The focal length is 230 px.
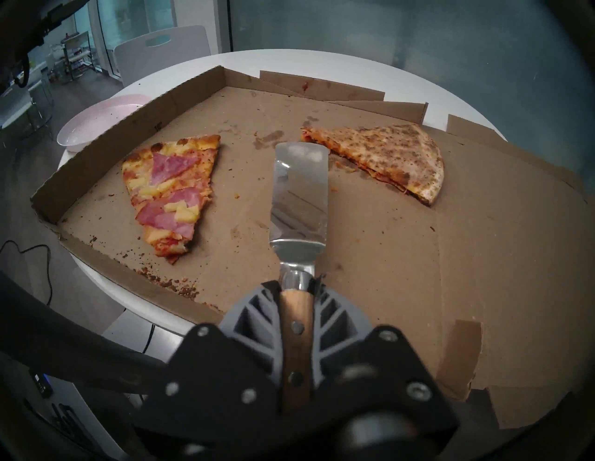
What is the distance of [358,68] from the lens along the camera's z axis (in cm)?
59.9

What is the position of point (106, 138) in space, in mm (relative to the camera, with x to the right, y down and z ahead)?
(-246, -114, 257)

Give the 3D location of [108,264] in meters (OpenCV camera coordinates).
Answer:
(-0.158, 0.033, 0.173)

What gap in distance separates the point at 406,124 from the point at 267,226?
291 millimetres

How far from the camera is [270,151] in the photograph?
0.306 meters

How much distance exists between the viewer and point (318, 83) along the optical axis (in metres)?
0.406

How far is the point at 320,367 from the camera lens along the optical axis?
0.067 meters

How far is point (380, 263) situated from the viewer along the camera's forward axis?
0.670 feet

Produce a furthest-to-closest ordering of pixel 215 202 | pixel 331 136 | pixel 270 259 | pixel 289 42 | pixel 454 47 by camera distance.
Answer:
pixel 289 42 → pixel 454 47 → pixel 331 136 → pixel 215 202 → pixel 270 259

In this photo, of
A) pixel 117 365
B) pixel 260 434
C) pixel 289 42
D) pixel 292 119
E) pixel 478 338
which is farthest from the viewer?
pixel 289 42

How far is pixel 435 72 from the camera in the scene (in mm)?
643

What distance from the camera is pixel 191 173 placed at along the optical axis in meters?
0.255

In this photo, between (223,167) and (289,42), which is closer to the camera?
(223,167)

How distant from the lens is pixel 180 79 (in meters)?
0.500

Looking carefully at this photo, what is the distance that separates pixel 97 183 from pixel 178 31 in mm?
1075

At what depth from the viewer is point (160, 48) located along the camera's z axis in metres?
0.851

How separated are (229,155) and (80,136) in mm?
312

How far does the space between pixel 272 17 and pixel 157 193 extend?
1.114 metres

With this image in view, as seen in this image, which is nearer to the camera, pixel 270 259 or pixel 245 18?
pixel 270 259

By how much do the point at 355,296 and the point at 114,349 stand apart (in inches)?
21.79

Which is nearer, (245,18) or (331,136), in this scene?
(331,136)

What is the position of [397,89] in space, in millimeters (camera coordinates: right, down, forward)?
(255, -336, 514)

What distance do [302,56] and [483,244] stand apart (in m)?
0.710
